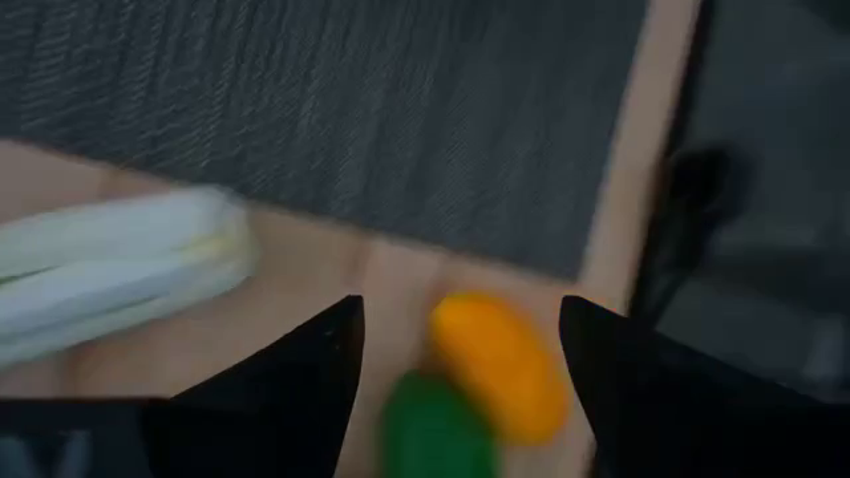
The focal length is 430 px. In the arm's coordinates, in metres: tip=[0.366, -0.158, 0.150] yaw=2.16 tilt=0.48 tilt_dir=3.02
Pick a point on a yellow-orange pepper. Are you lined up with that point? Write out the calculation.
Yellow-orange pepper: pixel (497, 357)
Going straight down, the gripper lands at: (360, 278)
Gap right in the picture ≈ 0.071 m
Gap up in the picture ≈ -0.045 m
Picture right, in the arm's axes = (cos(yaw), sin(yaw)) = (cos(2.16), sin(2.16)) = (-0.556, 0.831)
Picture up, in the arm's axes = (-sin(yaw), cos(yaw)) = (-0.831, -0.556)
Move = gap right * picture right + gap up * picture up = 0.071 * (-0.556, 0.831) + (-0.045) * (-0.831, -0.556) = (-0.002, 0.084) m
Goal = tip + move = (0.366, -0.158) + (-0.002, 0.084) = (0.364, -0.074) m
Length of the move = sqrt((-0.002)^2 + 0.084^2) = 0.084 m
Lined up (within 0.02 m)? 0.084 >= 0.02, so no
